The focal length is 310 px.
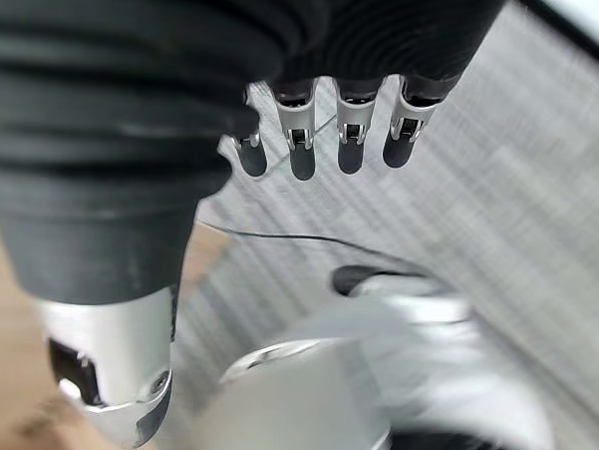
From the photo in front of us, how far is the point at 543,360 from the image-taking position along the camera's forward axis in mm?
540

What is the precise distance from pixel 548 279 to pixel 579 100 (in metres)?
0.347

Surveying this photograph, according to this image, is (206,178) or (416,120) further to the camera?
(416,120)

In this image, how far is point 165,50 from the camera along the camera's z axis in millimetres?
42

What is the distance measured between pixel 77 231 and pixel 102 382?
34 millimetres

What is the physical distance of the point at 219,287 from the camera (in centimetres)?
66.7

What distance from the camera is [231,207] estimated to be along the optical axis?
2.293 feet

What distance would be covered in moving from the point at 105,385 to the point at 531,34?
0.886 m

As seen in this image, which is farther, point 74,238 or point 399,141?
point 399,141

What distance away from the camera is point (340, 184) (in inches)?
26.22

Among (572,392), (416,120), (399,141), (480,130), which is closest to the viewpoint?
(416,120)

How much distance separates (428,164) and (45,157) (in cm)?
67.5

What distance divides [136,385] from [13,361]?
490 mm

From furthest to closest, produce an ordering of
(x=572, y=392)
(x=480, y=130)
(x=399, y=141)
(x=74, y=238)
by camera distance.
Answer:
1. (x=480, y=130)
2. (x=572, y=392)
3. (x=399, y=141)
4. (x=74, y=238)

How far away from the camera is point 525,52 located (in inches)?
25.83

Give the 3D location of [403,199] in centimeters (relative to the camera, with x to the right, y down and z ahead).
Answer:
(20.5, -5.1, 63.7)

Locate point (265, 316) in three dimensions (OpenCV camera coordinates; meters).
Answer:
(-0.071, 0.189, 0.638)

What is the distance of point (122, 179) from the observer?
45 mm

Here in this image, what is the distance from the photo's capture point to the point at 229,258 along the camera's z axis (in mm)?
676

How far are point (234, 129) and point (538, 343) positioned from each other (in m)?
0.678

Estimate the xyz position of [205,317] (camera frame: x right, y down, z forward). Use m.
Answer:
(-0.201, 0.199, 0.660)

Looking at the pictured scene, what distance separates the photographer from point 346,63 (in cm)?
7.7

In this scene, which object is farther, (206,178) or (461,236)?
(461,236)
